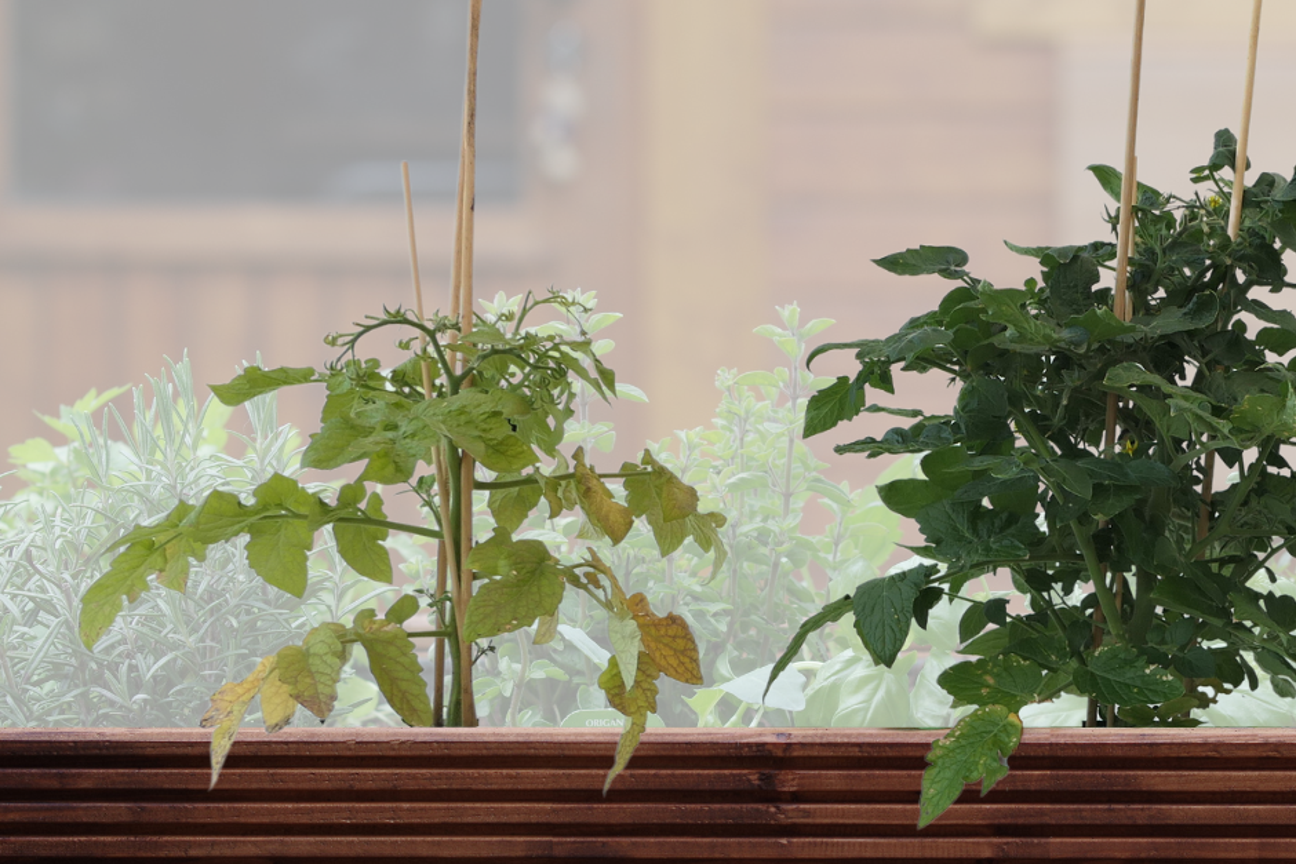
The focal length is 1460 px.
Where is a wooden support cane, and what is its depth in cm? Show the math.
Position in the image: (436, 459)
Edge pixels: (407, 167), (441, 722)
Apparent span = √((441 - 407)² + (722 - 167)²) = 556 px
True span ≈ 41.2 cm
Distance from the camera = focal length · true span / apparent span = 1460 · 41.2 / 556 = 108.2 cm
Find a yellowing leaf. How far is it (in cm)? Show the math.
Position in the image: (630, 706)
Edge pixels: (607, 794), (640, 655)
Apparent span = √((640 - 607)² + (794 - 655)²) = 143 px
True span ≈ 9.2 cm
Distance from the camera = focal length · true span / apparent span = 1460 · 9.2 / 143 = 93.9 cm
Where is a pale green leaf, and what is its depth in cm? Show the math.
Position in the image: (968, 758)
Edge pixels: (918, 827), (1011, 713)
Apparent span = √((1011 - 918)² + (827 - 713)²) = 147 px
True span ≈ 9.0 cm
Distance from the camera = focal length · true span / apparent span = 1460 · 9.0 / 147 = 89.4 cm
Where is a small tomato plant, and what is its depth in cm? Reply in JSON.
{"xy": [1139, 467], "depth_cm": 96.4}
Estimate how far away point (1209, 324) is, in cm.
103.1
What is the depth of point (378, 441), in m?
0.935
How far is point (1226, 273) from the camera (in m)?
1.059
